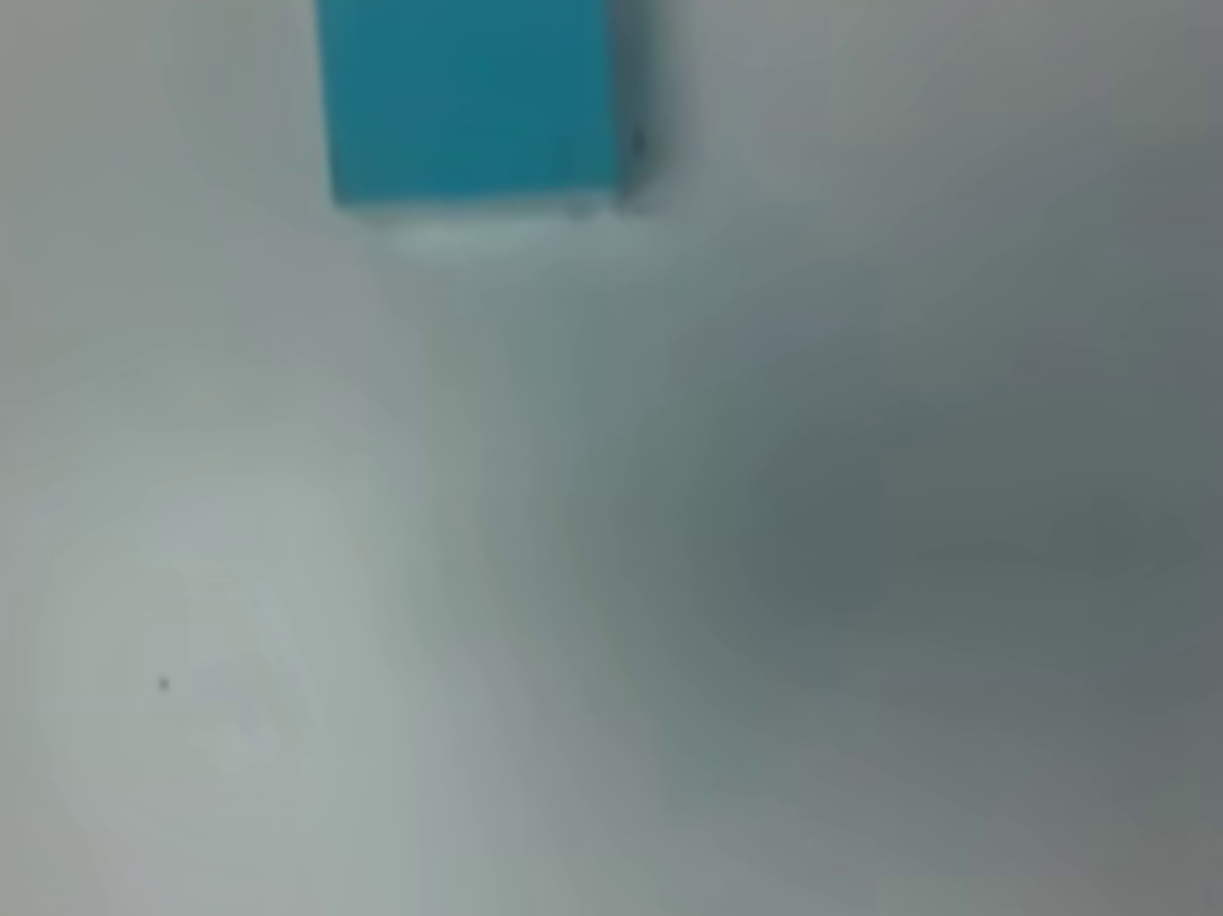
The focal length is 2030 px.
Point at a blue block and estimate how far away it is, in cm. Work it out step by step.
Location: (467, 38)
Edges: (318, 63), (615, 38)
Apparent size = sqrt((615 - 318)^2 + (63 - 38)^2) = 298 px
Physical size: about 4.1 cm
Depth = focal length * physical size / apparent size = 2030 * 4.1 / 298 = 27.9 cm
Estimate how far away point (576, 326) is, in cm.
32.0
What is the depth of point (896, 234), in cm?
31.4
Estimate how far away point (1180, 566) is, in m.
0.310
